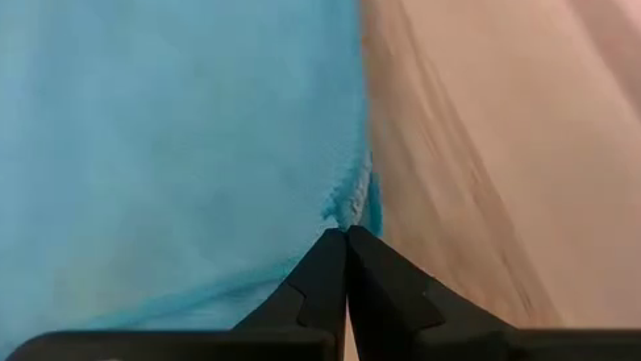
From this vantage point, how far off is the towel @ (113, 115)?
5.9 in from the camera.
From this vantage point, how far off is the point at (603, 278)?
4.7 in from the camera.
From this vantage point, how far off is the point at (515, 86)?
5.1 in from the camera.
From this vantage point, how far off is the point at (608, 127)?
4.9 in from the camera.
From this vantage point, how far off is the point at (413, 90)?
5.3 in from the camera.
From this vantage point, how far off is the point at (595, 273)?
4.7 in from the camera.
